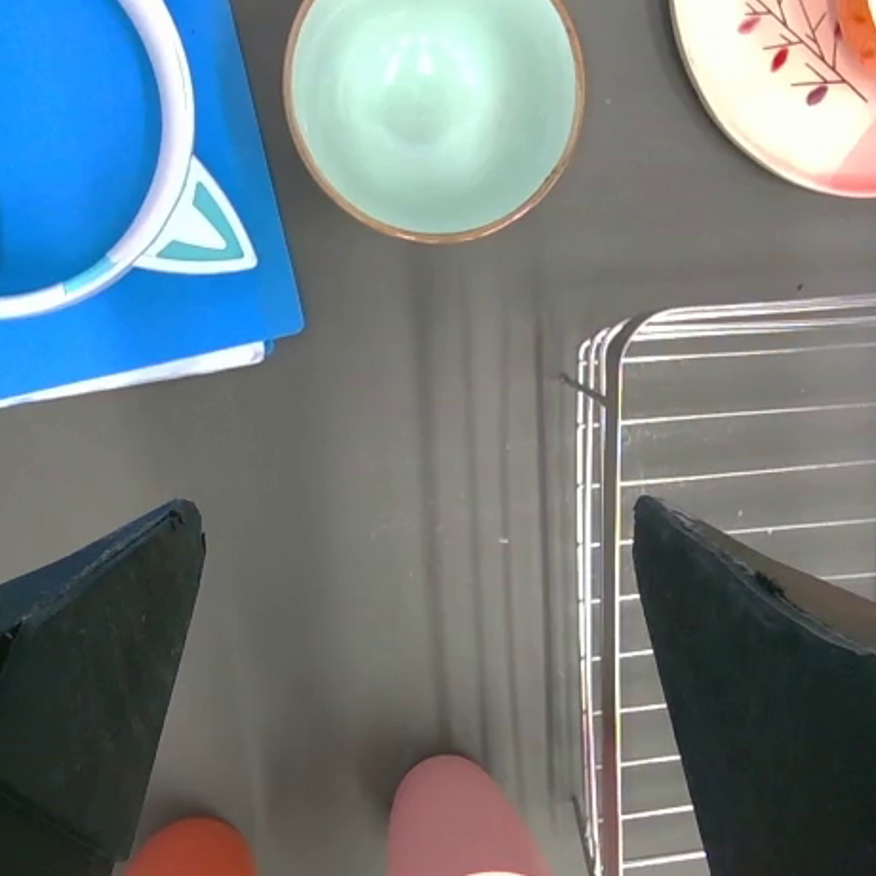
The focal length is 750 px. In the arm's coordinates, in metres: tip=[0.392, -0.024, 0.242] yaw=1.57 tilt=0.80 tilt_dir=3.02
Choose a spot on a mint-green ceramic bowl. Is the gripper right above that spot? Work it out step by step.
Mint-green ceramic bowl: at (435, 94)
Going straight down, the gripper lands at: (363, 425)
Gap right in the picture ≈ 0.032 m
Gap up in the picture ≈ 0.152 m
Picture right, in the arm's axes = (cos(yaw), sin(yaw)) = (cos(1.57), sin(1.57)) = (0.001, 1.000)
Picture up, in the arm's axes = (-sin(yaw), cos(yaw)) = (-1.000, 0.001)
Move = gap right * picture right + gap up * picture up = 0.032 * (0.001, 1.000) + 0.152 * (-1.000, 0.001) = (-0.152, 0.032) m
New position = tip + move = (0.392, -0.024) + (-0.152, 0.032) = (0.240, 0.008) m
Distance to move = sqrt((-0.152)^2 + 0.032^2) = 0.155 m
Lined up (within 0.02 m)? 0.155 >= 0.02, so no
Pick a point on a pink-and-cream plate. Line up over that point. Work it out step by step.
Pink-and-cream plate: at (774, 71)
Going straight down, the gripper lands at: (363, 425)
Gap right in the picture ≈ 0.202 m
Gap up in the picture ≈ 0.174 m
Picture right, in the arm's axes = (cos(yaw), sin(yaw)) = (cos(1.57), sin(1.57)) = (0.001, 1.000)
Picture up, in the arm's axes = (-sin(yaw), cos(yaw)) = (-1.000, 0.001)
Move = gap right * picture right + gap up * picture up = 0.202 * (0.001, 1.000) + 0.174 * (-1.000, 0.001) = (-0.174, 0.202) m
New position = tip + move = (0.392, -0.024) + (-0.174, 0.202) = (0.218, 0.178) m
Distance to move = sqrt((-0.174)^2 + 0.202^2) = 0.267 m
Lined up to begin with (within 0.02 m)? 0.267 >= 0.02, so no
